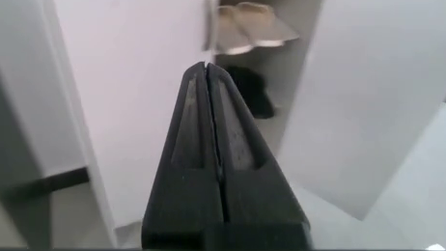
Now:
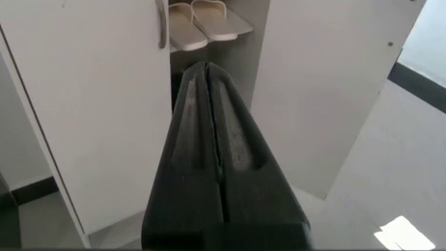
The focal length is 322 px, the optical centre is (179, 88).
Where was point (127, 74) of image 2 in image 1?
[169, 74]
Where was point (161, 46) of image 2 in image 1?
[205, 49]
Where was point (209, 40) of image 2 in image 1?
[252, 45]
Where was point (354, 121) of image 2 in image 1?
[403, 140]
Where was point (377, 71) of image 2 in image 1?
[437, 89]
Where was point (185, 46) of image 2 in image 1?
[228, 50]
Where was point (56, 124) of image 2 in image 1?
[97, 117]
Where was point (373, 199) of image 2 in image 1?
[414, 225]
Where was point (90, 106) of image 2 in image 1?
[130, 103]
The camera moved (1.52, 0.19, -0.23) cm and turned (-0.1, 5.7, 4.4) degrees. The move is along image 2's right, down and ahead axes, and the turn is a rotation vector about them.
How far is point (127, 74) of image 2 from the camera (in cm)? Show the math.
In image 1: (169, 74)
Lens distortion: small
Without the rotation = (169, 74) rotated by (0.1, -5.7, -4.4) degrees = (136, 75)
Parallax in x = 136 - 127 = 9 px, too small to triangulate
Depth by eye ≈ 53.4 cm
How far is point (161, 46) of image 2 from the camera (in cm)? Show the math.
In image 1: (205, 49)
Lens distortion: small
Without the rotation = (205, 49) rotated by (0.1, -5.7, -4.4) degrees = (170, 48)
Parallax in x = 170 - 161 = 9 px, too small to triangulate
Depth by eye ≈ 52.7 cm
